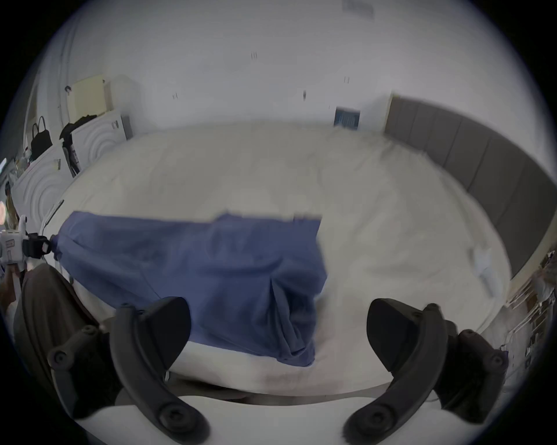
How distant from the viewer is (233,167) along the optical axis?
0.39 meters

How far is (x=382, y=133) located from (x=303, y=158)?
88.7 centimetres

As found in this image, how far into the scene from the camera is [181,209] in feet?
0.91

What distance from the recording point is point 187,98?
887mm

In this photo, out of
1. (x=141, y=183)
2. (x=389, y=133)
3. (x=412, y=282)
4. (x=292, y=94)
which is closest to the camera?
(x=412, y=282)

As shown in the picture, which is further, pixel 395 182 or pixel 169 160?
pixel 169 160

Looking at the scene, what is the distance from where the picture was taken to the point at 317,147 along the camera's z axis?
53.7 cm

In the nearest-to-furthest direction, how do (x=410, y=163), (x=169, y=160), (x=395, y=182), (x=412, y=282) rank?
(x=412, y=282) < (x=395, y=182) < (x=169, y=160) < (x=410, y=163)

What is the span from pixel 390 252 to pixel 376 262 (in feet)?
0.13

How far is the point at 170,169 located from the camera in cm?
39.2

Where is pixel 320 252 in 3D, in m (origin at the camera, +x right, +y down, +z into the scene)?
(0.061, 0.043, 0.232)

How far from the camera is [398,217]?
294mm

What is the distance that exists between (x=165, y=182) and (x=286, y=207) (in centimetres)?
31.0

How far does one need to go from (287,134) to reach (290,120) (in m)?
0.48

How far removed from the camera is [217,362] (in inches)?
5.40

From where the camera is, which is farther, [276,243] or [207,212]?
[207,212]

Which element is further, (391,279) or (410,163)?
(410,163)

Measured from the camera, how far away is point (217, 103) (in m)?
0.93

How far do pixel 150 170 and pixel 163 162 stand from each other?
0.06 meters

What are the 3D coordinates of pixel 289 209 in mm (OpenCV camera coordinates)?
(20, -23, 288)

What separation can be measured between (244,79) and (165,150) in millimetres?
768

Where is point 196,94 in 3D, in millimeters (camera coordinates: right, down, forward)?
(-610, -954, 869)

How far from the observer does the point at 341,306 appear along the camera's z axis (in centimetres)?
17.9
